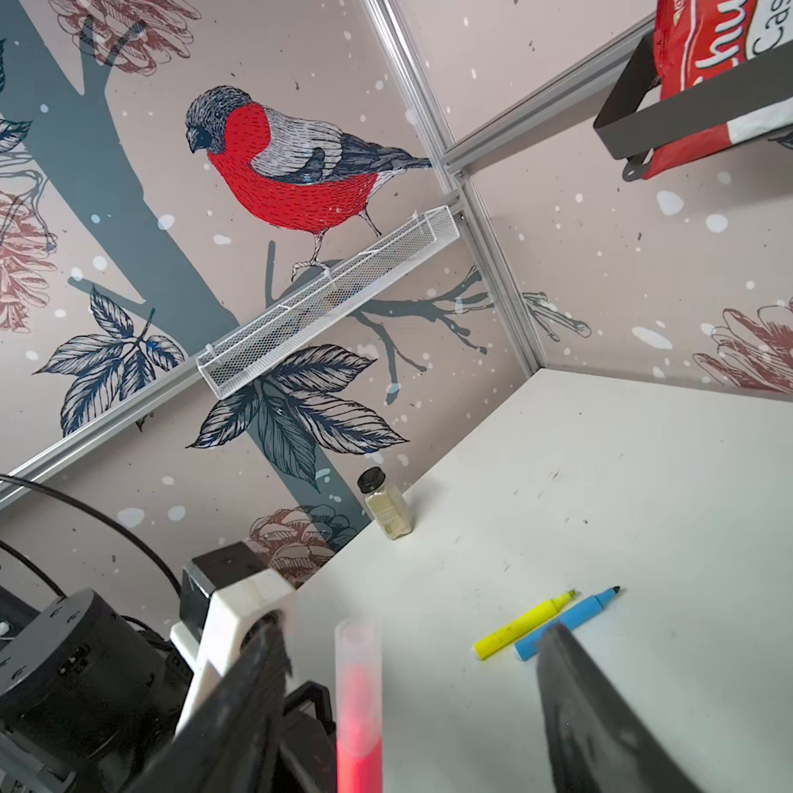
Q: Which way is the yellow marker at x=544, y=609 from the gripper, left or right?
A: Right.
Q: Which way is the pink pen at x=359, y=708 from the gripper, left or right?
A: Left.
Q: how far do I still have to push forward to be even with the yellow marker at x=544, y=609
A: 10.0in.
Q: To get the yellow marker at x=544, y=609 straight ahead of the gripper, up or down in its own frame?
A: Down.
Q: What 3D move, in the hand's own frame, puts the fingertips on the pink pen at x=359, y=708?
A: Left 0.6in, down 2.5in, forward 1.0in.
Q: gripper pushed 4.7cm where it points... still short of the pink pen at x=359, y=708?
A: Nope.
